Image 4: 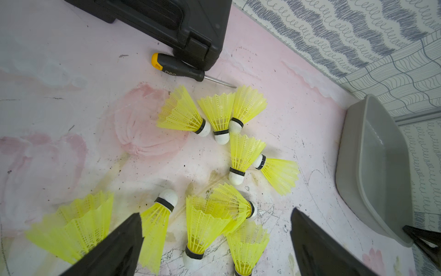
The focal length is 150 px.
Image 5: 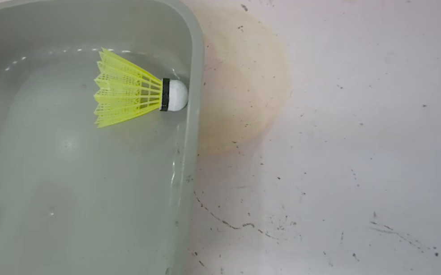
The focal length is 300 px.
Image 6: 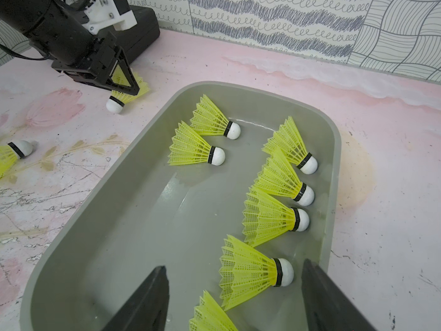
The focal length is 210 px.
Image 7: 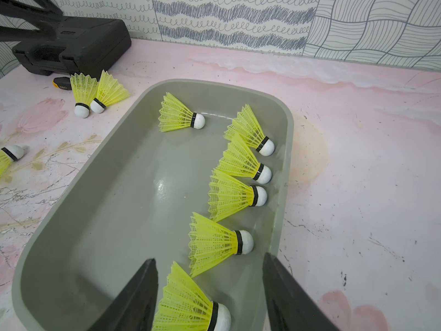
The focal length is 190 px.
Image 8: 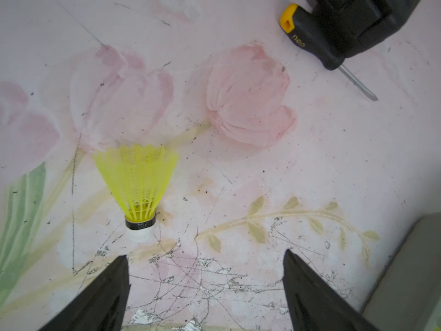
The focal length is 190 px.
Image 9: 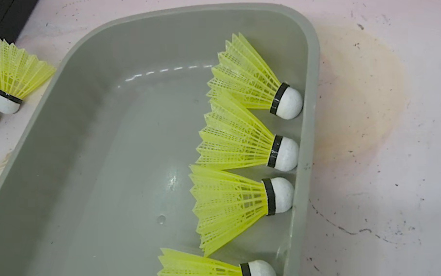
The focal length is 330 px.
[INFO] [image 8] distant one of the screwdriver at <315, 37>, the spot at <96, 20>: screwdriver at <315, 37>
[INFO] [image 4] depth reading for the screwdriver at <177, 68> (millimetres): 249
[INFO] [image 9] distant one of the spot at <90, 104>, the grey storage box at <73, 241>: spot at <90, 104>
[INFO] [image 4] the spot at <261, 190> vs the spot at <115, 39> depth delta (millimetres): 55
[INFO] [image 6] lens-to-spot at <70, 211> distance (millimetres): 315
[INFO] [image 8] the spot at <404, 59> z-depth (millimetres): 275
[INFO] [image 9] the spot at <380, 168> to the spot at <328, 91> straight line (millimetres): 85
